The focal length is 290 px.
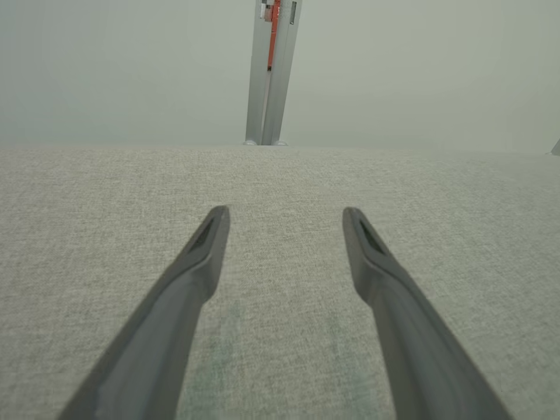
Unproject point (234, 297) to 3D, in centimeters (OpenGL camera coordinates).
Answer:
(-2.2, -4.2, -13.7)

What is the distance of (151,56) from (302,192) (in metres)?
0.418

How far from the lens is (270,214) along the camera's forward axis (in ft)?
0.632

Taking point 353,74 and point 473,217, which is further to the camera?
point 353,74

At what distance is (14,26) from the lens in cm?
39.0

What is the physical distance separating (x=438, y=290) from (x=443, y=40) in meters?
0.644

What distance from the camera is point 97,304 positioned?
0.407 ft

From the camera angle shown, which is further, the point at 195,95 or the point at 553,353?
the point at 195,95

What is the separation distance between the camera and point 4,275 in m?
0.128

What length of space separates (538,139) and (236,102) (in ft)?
3.123

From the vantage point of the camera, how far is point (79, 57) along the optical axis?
438mm

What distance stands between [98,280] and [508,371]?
0.636ft

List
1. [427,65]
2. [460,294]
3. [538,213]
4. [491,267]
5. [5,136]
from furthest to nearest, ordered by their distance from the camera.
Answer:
[427,65] → [5,136] → [538,213] → [491,267] → [460,294]

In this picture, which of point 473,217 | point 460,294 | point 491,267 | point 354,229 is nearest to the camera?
point 354,229

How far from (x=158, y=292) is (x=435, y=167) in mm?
325

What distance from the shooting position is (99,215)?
0.555 feet

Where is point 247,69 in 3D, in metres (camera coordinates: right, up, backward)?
(-0.061, 0.264, -0.523)

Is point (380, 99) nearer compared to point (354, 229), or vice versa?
point (354, 229)

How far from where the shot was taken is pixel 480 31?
596mm

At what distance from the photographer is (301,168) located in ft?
0.865

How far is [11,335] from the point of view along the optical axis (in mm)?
108

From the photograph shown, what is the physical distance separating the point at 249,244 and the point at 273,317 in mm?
48

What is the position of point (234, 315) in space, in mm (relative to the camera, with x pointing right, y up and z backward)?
(-21, -48, -130)
